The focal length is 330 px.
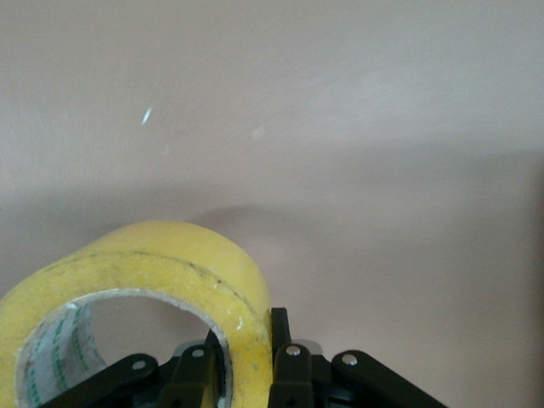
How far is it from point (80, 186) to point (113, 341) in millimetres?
110

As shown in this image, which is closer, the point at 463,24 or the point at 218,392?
the point at 218,392

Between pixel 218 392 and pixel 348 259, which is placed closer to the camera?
pixel 218 392

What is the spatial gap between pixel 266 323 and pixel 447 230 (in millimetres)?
173

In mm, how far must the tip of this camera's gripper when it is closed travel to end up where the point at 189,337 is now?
94

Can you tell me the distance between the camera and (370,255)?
23.5 cm

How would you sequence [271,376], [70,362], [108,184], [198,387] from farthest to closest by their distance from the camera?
[108,184] > [70,362] > [271,376] > [198,387]

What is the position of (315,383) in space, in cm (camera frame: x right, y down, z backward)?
(1.4, 5.8, -10.6)

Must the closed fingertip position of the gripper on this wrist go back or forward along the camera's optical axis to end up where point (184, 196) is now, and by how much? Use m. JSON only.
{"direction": "forward", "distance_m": 0.050}

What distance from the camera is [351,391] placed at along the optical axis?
0.10 metres

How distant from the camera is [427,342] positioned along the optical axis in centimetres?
25.2

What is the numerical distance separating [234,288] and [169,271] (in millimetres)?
23

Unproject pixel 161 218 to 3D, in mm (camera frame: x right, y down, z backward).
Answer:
(-74, 8, -215)

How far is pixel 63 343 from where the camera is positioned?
14.2cm

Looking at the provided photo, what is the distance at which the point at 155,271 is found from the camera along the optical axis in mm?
111

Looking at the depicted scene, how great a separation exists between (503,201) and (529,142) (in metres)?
0.05

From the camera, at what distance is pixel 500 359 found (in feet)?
0.86

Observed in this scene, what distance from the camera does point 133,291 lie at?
0.368ft

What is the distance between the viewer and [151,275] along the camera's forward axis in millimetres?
111

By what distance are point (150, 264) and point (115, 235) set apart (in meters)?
0.03

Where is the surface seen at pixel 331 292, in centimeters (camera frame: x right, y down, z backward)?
(4.2, 6.3, -23.7)

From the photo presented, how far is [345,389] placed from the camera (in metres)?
0.10

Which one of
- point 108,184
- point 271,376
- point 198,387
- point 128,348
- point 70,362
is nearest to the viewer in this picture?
point 198,387

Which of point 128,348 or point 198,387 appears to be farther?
point 128,348

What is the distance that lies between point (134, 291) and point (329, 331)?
17.0 centimetres

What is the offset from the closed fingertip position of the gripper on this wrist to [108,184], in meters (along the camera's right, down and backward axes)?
(-0.095, -0.073, -0.044)

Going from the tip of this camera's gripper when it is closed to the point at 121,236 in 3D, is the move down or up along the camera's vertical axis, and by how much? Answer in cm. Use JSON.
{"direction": "up", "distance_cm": 4.7}
